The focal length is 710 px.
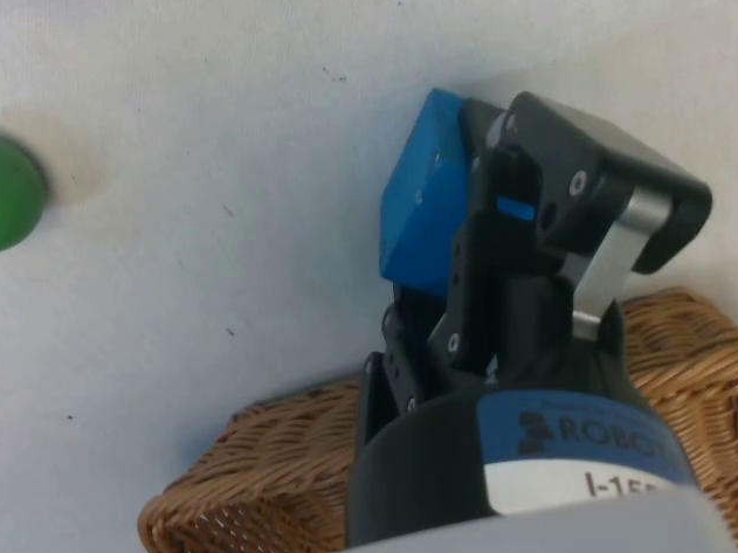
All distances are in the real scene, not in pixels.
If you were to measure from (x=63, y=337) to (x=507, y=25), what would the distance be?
0.788 feet

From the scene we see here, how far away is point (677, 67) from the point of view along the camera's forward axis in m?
0.240

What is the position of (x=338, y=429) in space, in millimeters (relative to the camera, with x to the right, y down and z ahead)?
(-13, 66, 304)

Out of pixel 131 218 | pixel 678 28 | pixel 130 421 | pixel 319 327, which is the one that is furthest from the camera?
pixel 130 421

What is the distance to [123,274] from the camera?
0.308 m

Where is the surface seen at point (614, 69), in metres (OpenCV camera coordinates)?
(0.082, -0.069, 0.241)

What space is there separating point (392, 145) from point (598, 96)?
7.3 cm

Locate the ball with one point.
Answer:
[12, 193]

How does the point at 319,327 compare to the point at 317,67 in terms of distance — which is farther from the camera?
the point at 319,327

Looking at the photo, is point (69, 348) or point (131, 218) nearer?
point (131, 218)

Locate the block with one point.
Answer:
(429, 195)

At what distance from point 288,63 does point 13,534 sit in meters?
0.379

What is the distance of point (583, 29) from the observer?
0.233 meters

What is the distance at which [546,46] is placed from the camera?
23.7cm

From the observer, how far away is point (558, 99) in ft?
0.817

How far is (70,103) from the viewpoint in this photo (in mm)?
256

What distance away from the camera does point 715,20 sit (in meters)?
0.230

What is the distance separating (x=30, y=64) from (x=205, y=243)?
0.295ft

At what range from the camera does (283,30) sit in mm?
236
